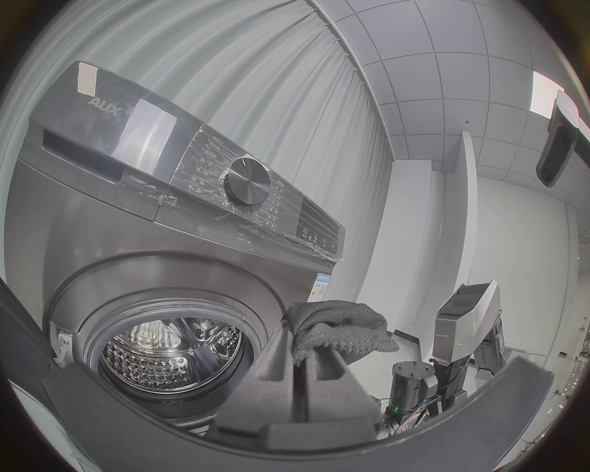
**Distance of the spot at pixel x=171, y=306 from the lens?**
Estimated at 0.157 m.

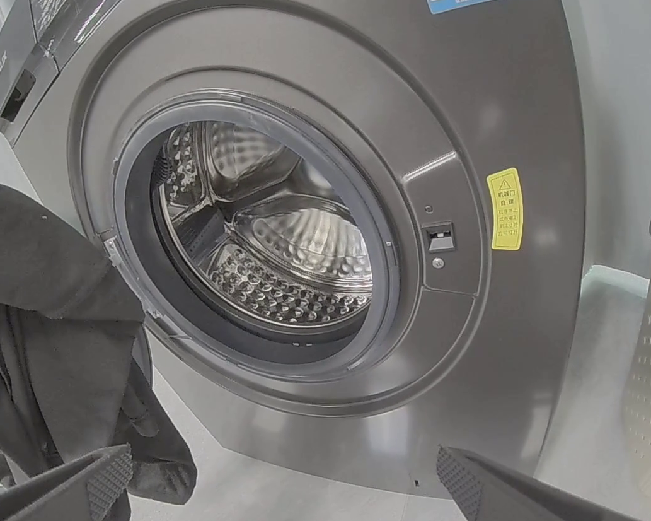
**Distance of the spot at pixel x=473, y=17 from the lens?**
Estimated at 0.148 m.

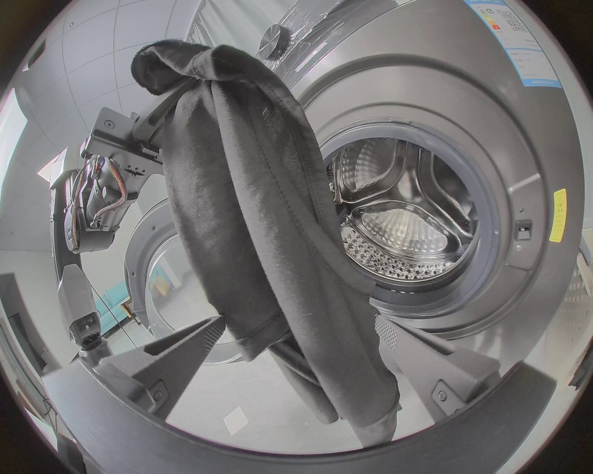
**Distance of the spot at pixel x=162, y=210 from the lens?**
Estimated at 0.275 m.

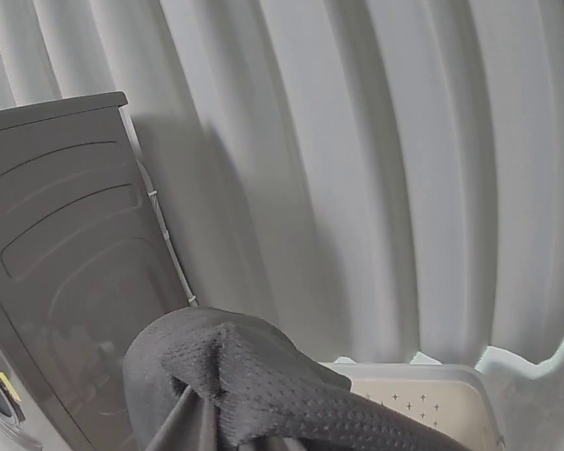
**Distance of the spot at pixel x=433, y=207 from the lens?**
Estimated at 0.689 m.

